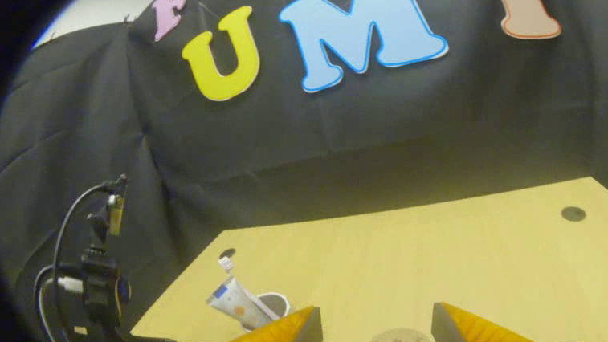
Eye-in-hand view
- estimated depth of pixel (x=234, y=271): 59.4 centimetres.
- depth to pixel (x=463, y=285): 30.9 centimetres.
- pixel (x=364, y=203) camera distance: 69.0 centimetres.
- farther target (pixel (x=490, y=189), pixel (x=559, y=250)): Pixel (x=490, y=189).
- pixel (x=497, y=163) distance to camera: 46.6 centimetres.
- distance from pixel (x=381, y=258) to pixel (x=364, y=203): 24.7 centimetres.
